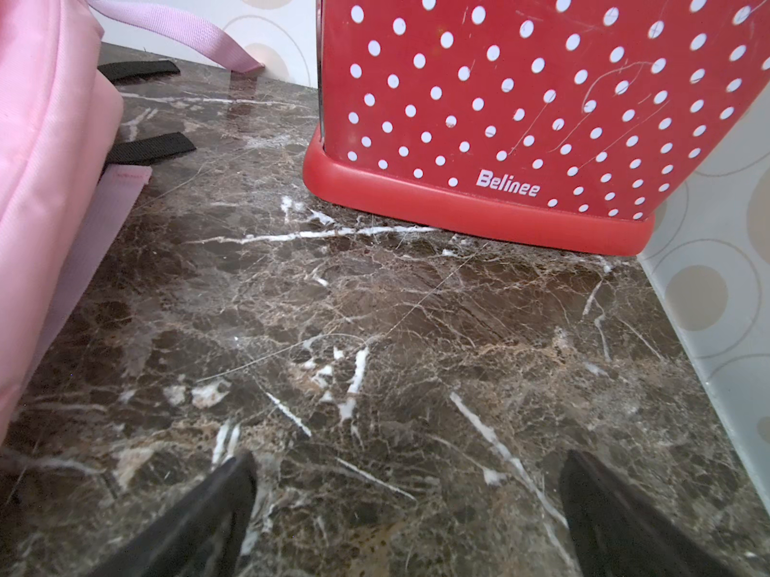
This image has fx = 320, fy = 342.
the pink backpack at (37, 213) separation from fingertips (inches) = 7
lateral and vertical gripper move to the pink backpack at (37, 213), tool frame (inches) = left 6, then up 2
